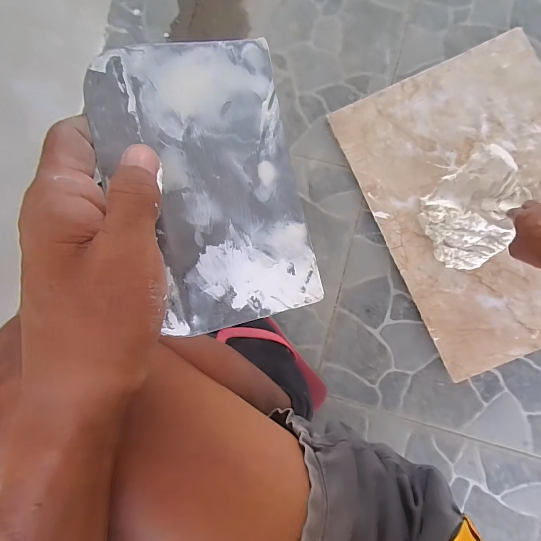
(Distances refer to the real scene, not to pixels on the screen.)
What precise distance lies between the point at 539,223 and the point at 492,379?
27.1 centimetres

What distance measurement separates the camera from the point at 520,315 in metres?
0.571

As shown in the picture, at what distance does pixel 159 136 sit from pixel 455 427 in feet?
2.061

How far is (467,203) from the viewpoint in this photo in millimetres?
583

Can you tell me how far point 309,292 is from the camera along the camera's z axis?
7.60 inches

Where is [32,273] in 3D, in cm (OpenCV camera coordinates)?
(-9.0, 0.1, 13.8)

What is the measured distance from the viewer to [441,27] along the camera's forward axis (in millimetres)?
634

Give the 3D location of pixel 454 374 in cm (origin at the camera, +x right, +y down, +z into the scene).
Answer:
(29.5, 16.7, 58.0)

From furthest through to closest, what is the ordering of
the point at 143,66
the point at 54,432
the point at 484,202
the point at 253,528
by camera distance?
the point at 484,202 > the point at 253,528 > the point at 143,66 > the point at 54,432

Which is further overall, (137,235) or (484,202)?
(484,202)

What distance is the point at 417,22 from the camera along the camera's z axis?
0.637 m

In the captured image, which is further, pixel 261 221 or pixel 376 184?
pixel 376 184

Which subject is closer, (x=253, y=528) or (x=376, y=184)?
(x=253, y=528)

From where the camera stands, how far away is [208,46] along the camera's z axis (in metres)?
0.188

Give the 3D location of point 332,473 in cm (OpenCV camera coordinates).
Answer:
(4.8, 15.7, 28.0)

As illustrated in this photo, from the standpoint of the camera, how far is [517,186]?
587 mm

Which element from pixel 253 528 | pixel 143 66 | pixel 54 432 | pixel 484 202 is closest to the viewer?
pixel 54 432

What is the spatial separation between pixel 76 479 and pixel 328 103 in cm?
65.1

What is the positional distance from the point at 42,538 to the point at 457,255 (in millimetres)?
596

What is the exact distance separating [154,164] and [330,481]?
253 mm

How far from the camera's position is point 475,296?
582 millimetres

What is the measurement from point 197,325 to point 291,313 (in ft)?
1.427

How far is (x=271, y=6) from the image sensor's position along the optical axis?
0.661 meters
